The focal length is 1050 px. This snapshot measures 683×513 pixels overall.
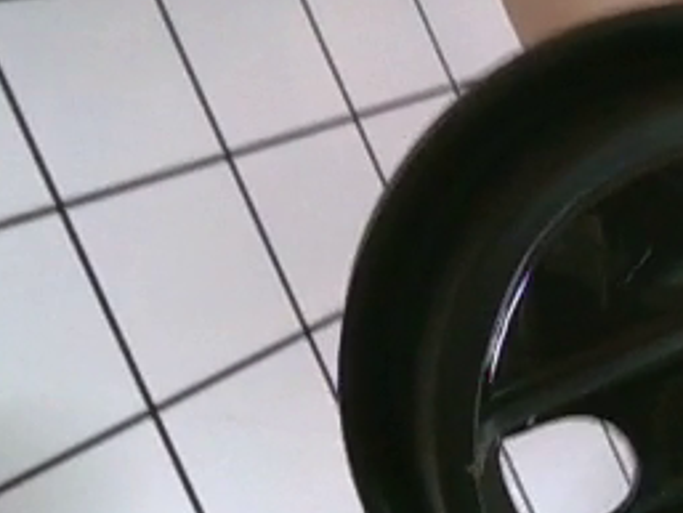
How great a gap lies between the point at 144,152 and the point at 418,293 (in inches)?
16.62

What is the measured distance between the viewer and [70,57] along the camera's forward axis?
51.3 cm

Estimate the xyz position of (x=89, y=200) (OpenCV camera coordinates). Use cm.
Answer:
(-11.3, -2.6, 49.8)

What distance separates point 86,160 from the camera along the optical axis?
0.502 metres

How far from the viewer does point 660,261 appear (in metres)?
0.111

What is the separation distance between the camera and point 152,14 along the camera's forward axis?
550mm

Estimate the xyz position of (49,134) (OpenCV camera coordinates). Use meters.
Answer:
(-0.130, -0.055, 0.494)

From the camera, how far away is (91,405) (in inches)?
18.53

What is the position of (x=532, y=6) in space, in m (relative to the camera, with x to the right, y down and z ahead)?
(0.149, -0.194, 0.800)

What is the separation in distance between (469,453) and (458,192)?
28 mm

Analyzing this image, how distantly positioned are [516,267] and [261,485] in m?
0.423

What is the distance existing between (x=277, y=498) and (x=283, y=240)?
13.3 cm

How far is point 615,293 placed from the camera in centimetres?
11.3

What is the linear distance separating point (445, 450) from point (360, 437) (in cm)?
1.6

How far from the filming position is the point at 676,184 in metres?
0.109

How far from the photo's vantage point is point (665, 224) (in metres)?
0.110

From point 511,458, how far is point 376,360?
52.6 centimetres

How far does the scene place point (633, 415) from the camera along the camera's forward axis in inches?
4.54
